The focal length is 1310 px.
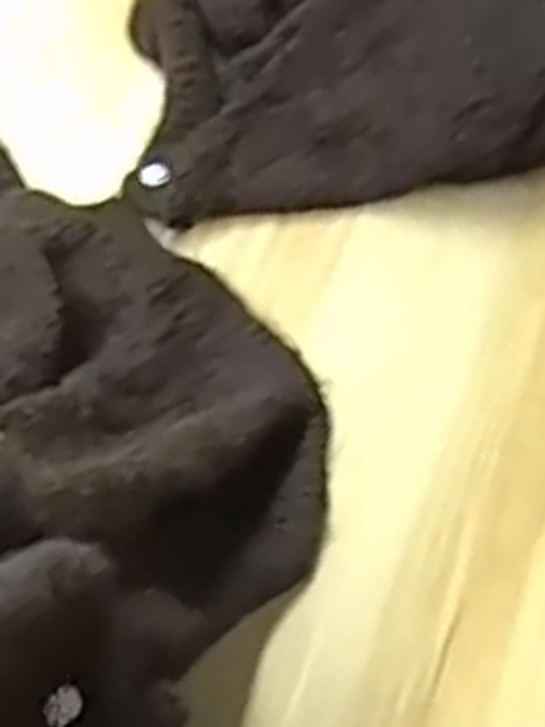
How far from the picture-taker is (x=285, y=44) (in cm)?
74.6

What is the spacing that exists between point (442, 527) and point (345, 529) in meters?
0.05

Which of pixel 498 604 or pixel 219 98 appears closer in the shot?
pixel 498 604

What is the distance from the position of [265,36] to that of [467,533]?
30.8 cm

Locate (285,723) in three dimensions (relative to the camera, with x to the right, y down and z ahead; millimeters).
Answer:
(6, 170, 611)

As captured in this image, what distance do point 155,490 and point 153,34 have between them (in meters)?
0.34

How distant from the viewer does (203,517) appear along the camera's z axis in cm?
59.4

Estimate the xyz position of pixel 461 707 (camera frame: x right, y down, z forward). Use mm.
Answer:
(89, 163, 613)

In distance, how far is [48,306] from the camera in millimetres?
651

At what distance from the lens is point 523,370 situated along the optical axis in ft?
2.29

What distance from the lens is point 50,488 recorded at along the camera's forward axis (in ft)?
1.70

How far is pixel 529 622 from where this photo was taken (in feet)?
2.08

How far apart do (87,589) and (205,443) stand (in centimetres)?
15.6

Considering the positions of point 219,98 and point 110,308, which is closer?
point 110,308

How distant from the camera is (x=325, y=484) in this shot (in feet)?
2.19

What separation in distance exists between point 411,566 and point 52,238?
9.64 inches

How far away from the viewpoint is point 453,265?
2.377 feet

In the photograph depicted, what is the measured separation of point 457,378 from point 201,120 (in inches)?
8.16

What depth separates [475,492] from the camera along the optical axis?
668 millimetres

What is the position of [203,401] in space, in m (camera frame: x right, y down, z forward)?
(-0.035, 0.020, 0.664)
